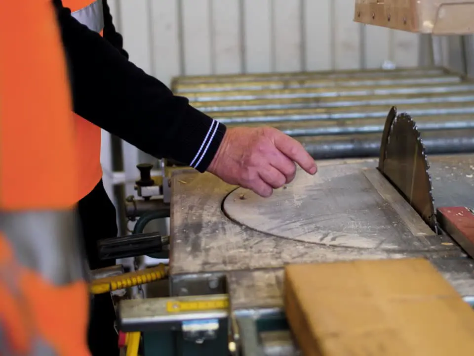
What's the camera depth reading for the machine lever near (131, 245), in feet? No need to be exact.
5 ft, roughly.
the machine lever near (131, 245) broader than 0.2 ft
No
